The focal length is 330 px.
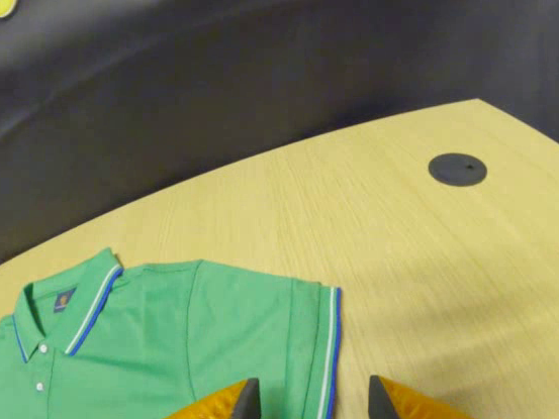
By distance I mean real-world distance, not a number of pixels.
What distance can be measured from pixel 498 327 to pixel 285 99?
330mm

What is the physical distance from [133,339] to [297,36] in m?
0.359

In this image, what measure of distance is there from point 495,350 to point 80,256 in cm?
42.0

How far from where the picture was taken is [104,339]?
223mm

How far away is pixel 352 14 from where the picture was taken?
0.292 meters

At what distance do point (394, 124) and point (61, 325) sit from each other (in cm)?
43.9

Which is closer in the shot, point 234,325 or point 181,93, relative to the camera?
point 234,325

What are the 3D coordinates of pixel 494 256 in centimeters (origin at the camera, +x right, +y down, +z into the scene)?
(14.3, 3.2, 18.1)

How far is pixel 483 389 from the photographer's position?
0.117 m

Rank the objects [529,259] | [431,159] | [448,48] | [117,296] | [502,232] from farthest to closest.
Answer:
1. [448,48]
2. [431,159]
3. [117,296]
4. [502,232]
5. [529,259]

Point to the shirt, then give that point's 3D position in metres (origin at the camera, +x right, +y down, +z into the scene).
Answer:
[143, 346], at (-0.102, 0.109, 0.203)

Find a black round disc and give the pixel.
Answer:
(457,168)

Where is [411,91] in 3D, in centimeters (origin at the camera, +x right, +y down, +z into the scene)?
(16.3, -17.6, 36.8)

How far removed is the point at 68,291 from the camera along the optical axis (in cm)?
29.2

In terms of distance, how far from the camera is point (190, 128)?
36.5cm

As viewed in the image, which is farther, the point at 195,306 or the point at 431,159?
the point at 431,159

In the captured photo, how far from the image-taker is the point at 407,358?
0.486 ft

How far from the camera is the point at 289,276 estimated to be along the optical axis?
225 mm

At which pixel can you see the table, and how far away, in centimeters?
[516,295], 15.3 centimeters

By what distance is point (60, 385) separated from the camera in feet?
0.615
